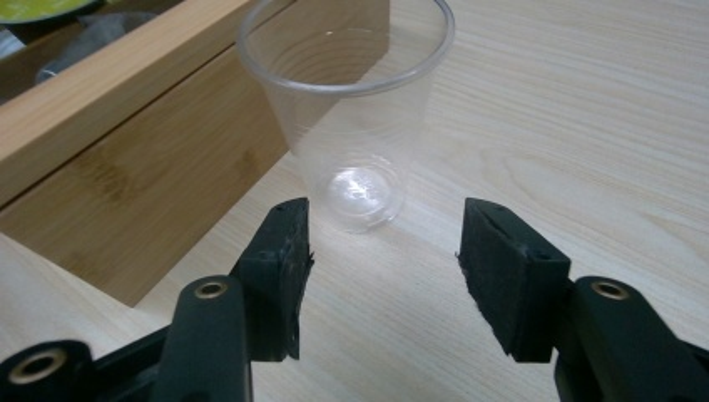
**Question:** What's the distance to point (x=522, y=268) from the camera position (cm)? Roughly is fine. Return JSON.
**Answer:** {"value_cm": 7}

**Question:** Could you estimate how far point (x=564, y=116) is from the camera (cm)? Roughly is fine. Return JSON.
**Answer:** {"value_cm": 22}

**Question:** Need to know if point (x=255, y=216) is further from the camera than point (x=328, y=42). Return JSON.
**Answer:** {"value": true}

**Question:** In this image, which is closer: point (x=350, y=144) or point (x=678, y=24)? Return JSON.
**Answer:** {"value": "point (x=350, y=144)"}

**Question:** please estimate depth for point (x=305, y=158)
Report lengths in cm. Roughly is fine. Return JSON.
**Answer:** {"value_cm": 14}

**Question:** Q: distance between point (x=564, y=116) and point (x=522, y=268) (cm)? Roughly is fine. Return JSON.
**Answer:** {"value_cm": 19}

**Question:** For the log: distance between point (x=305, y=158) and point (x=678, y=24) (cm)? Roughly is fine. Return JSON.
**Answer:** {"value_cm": 31}

